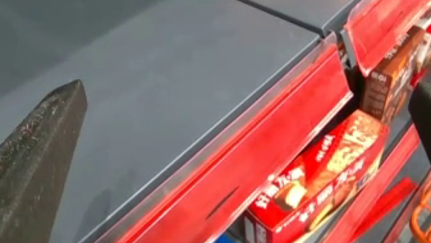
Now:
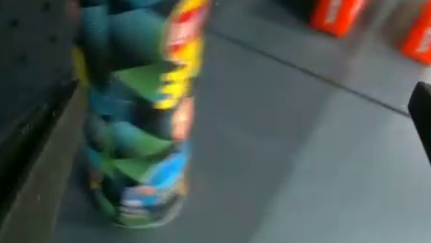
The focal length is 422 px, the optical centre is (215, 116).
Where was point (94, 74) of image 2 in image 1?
out of view
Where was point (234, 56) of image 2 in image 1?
out of view
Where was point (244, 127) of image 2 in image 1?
[46, 11]
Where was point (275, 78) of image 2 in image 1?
out of view
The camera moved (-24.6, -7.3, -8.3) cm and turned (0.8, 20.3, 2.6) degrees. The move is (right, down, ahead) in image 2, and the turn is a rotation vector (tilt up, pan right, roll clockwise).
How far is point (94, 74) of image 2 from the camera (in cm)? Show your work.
In image 1: out of view, so can't triangulate
Depth by eye ≈ 20.2 cm
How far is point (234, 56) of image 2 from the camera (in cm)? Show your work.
In image 1: out of view, so can't triangulate
Depth by eye ≈ 38.4 cm
